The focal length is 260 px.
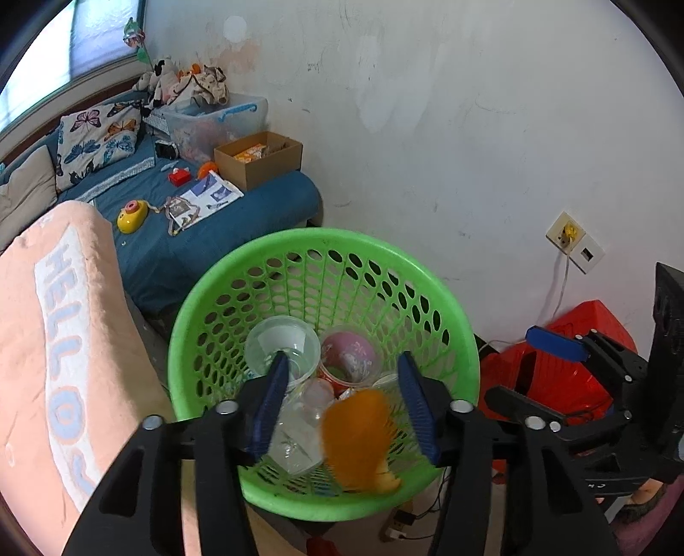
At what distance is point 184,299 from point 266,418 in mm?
647

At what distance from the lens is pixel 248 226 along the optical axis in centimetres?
72.8

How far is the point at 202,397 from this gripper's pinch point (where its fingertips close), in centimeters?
12.4

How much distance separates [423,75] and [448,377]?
0.675 metres

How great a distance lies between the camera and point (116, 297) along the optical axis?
224 millimetres

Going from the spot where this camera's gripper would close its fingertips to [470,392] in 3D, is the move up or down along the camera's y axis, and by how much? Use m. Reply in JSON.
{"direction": "down", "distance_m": 0.052}

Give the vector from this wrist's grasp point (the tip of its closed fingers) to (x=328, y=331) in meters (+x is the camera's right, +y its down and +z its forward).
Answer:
(-0.016, 0.020, 0.228)

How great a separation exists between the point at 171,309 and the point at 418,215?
75.1 centimetres

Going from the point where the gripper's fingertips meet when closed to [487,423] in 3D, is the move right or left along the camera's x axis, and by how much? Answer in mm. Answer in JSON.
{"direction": "right", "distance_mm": 46}

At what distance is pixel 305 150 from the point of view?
862 mm

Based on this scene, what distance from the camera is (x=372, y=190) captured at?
0.803m

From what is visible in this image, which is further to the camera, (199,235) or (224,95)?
(224,95)

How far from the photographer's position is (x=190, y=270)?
61.8 centimetres

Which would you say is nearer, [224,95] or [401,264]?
[401,264]

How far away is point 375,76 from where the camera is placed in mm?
541

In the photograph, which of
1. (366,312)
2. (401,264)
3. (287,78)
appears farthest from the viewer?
(287,78)

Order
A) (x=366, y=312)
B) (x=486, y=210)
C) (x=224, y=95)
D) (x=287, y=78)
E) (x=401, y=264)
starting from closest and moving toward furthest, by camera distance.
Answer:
(x=401, y=264) → (x=366, y=312) → (x=486, y=210) → (x=287, y=78) → (x=224, y=95)

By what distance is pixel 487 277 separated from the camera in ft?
2.354

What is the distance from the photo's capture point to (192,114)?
2.801 feet

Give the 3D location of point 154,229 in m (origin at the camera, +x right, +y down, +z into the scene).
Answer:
(-0.563, -0.186, 0.634)

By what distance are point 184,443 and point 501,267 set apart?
80.3cm

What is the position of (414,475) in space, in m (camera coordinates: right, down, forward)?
(0.052, 0.131, 0.149)

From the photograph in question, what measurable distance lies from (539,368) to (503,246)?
0.352 metres

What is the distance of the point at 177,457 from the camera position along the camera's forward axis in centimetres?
6.1

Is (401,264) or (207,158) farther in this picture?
(207,158)

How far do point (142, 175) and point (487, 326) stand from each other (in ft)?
4.876

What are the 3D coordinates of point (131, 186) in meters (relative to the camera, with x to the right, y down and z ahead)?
(-0.855, -0.428, 0.752)
